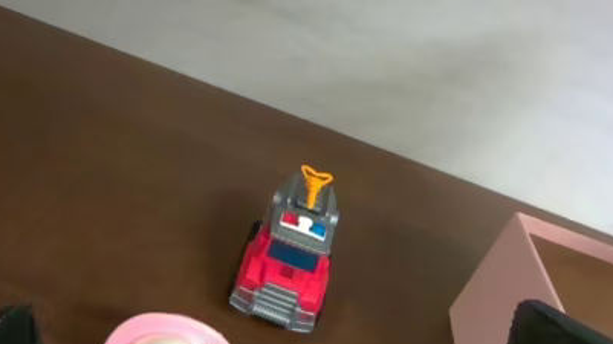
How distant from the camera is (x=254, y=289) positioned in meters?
0.310

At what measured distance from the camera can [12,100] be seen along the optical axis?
44.9 cm

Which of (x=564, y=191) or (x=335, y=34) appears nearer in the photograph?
(x=335, y=34)

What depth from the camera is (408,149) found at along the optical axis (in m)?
0.638

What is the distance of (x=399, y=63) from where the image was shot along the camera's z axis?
23.19 inches

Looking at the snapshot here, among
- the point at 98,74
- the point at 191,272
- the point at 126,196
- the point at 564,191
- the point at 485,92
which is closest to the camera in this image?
the point at 191,272

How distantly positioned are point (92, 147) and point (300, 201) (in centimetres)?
21.4

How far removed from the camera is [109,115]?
484 mm

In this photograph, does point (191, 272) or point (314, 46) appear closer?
point (191, 272)

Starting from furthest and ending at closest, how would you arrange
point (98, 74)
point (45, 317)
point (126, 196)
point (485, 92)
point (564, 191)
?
point (564, 191)
point (485, 92)
point (98, 74)
point (126, 196)
point (45, 317)

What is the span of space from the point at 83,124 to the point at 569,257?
42.2 cm

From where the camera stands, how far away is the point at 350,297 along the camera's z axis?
38.4cm

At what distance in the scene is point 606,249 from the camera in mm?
372

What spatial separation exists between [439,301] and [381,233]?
0.085 metres

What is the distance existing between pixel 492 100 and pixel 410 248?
23.6 centimetres

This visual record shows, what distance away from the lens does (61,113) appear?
45.7cm

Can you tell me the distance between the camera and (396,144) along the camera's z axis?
2.090ft

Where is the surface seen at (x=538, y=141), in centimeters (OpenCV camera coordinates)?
(27.8, -3.7, 61.0)

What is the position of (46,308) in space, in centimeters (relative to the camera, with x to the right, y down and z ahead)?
(-15.1, 7.9, 28.1)

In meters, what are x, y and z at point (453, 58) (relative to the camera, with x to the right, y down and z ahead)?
(0.169, -0.131, 0.579)

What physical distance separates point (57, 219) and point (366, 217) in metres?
0.276

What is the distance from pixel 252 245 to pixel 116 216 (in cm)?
11.3

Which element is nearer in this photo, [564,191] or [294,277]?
[294,277]
